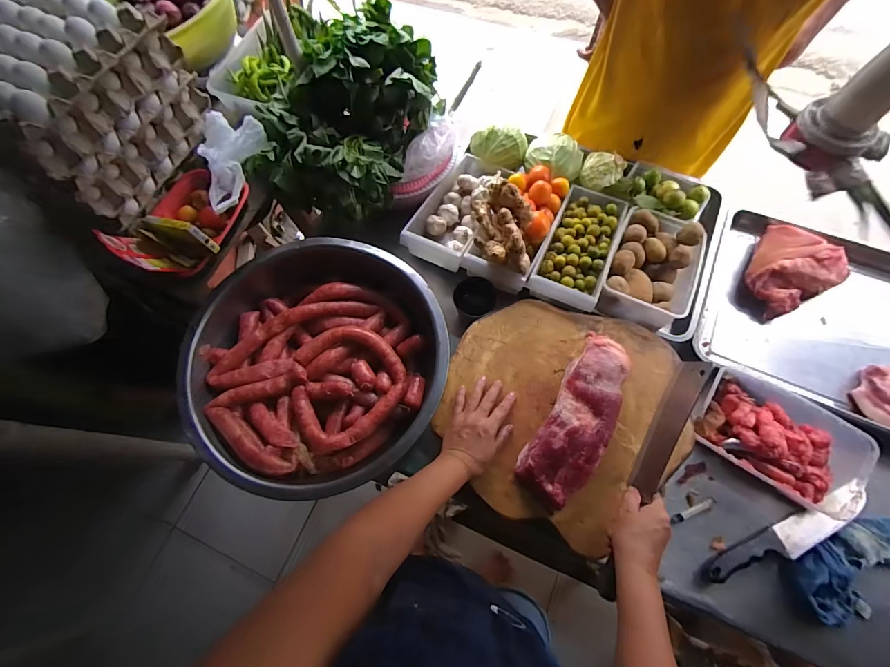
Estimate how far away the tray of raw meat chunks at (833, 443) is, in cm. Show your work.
Edges: (700, 396), (864, 490)
True size: about 32.4 cm
Size in pixels = sqrt((864 - 700)^2 + (490 - 396)^2) = 189 px
Focal length: about 410 px
Depth = focal length * true size / size in pixels = 410 * 32.4 / 189 = 70.3 cm
